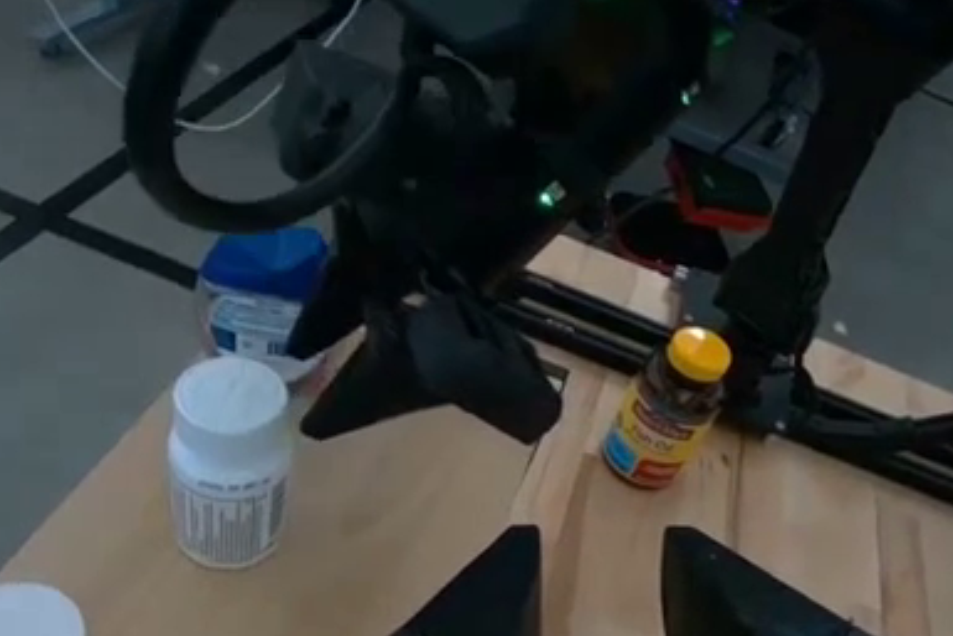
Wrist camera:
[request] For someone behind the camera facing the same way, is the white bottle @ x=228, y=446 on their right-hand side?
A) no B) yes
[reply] A
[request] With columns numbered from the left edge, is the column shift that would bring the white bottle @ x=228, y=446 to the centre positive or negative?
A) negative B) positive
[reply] B
